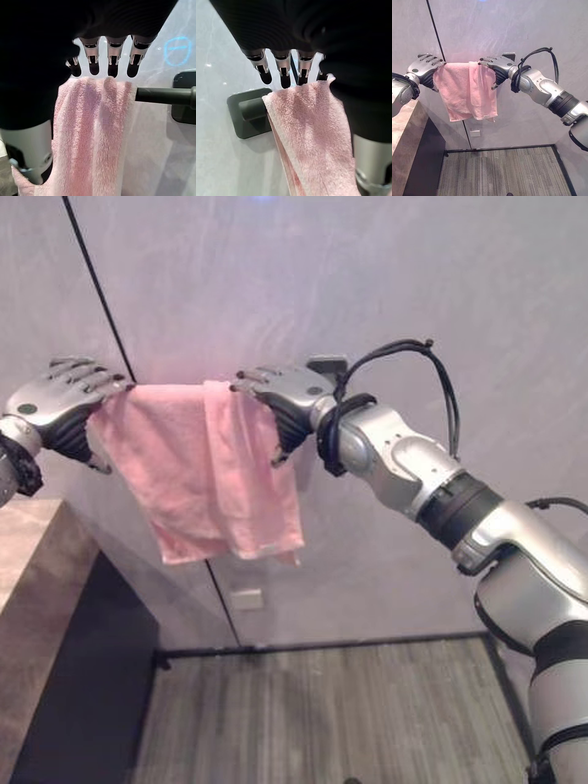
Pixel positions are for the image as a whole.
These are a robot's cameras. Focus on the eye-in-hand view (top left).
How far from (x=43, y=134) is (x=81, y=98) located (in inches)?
3.82

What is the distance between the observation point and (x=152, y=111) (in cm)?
19.5

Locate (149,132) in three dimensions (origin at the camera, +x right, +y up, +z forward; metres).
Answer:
(0.082, -0.055, 0.199)

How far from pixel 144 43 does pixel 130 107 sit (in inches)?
2.44

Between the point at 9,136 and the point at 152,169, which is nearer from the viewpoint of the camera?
the point at 9,136

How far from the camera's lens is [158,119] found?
7.50 inches

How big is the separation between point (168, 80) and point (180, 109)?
7.5 centimetres

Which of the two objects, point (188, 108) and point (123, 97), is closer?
point (123, 97)

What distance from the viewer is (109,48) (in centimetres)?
13.7

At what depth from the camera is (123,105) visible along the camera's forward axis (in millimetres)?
135

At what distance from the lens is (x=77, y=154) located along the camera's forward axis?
0.157 m

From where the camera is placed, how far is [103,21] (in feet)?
0.240

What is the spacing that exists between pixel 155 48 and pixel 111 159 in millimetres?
217

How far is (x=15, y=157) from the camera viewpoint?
66mm

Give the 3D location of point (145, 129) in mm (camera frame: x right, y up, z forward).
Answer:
(77, -51, 204)

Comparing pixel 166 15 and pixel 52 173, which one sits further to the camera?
pixel 52 173

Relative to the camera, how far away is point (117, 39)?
113 millimetres

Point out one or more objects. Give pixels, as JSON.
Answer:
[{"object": "dark rail", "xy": [166, 95]}]
